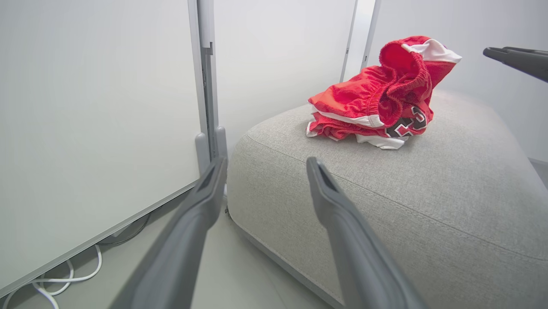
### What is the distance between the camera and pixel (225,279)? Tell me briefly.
The distance between the lens and pixel (225,279) is 0.505 meters.

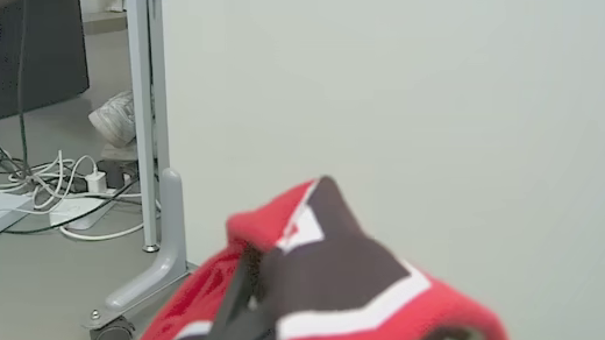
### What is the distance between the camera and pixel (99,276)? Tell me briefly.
The distance between the lens and pixel (99,276) is 1.062 meters.

